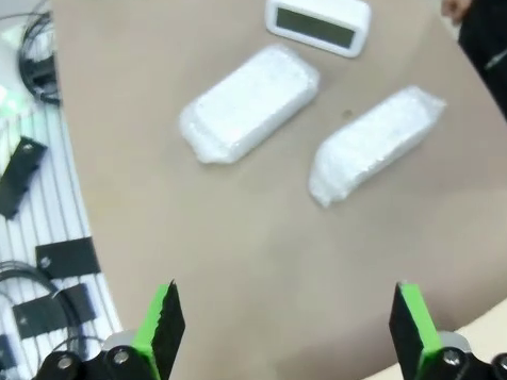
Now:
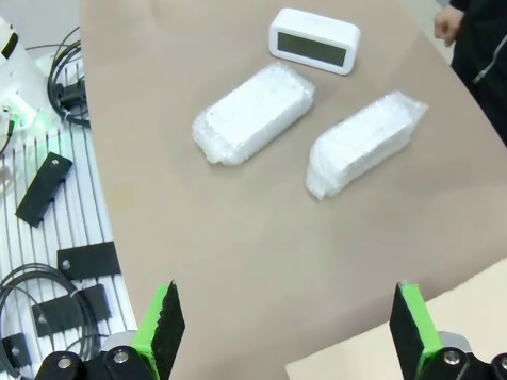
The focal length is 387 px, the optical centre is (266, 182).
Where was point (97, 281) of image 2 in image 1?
[79, 280]
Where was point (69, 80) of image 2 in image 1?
[42, 54]
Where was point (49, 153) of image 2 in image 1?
[22, 137]
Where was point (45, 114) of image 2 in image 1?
[16, 93]
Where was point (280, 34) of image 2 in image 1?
[280, 10]
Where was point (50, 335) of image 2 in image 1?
[34, 337]
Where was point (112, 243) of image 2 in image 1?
[92, 238]
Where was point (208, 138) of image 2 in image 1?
[198, 135]
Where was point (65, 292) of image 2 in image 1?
[46, 292]
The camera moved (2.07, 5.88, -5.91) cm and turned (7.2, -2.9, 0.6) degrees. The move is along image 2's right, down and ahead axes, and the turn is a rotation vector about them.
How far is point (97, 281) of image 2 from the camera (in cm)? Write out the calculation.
Match in image 1: (79, 280)
Lens distortion: too large to triangulate
Depth ≈ 60.1 cm
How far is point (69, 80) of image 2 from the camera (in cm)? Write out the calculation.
Match in image 1: (42, 54)
Lens distortion: too large to triangulate
Depth ≈ 77.4 cm
